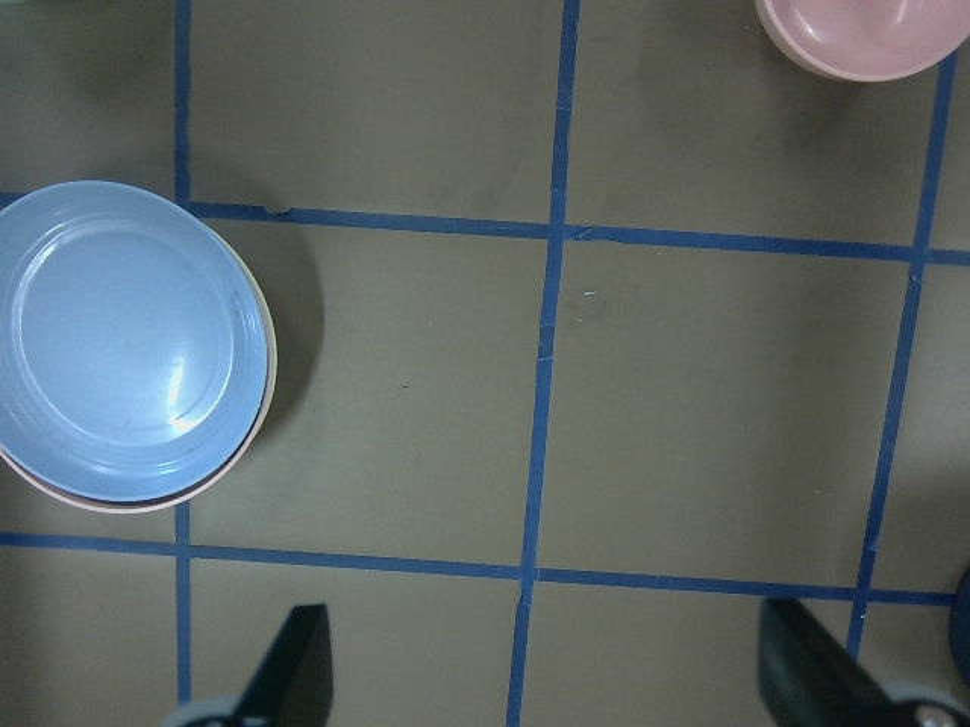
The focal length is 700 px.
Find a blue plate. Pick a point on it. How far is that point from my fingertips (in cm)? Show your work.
Where the fingertips would meet: at (539, 617), depth ≈ 16.0 cm
Blue plate: at (137, 344), depth ≈ 47.2 cm
Ahead = object depth - fingertip depth = 47.2 - 16.0 = 31.2 cm
Right of the fingertips ≈ -24.7 cm
Down from the fingertips ≈ -7.0 cm
Straight-line distance = √(ahead² + right² + down²) = √(31.2² + (-24.7)² + (-7.0)²) = 40.4 cm
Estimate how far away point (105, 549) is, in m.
0.507
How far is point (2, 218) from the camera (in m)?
0.428
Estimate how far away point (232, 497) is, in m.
0.498
